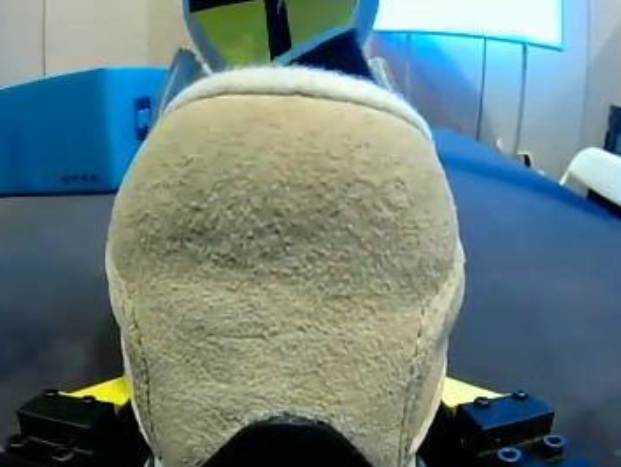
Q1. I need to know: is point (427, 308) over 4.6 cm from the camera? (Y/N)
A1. Y

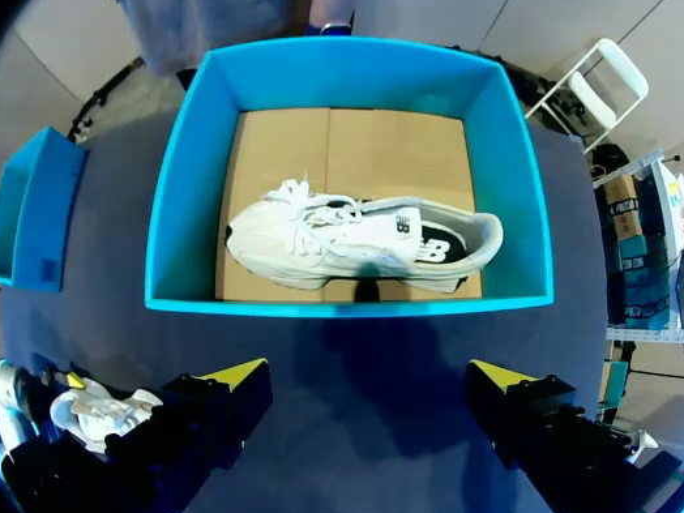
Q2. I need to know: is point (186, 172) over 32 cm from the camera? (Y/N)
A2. N

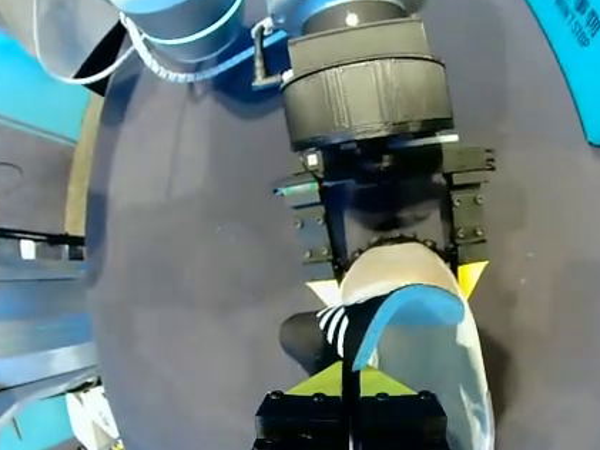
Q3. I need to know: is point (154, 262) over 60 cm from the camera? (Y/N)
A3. N

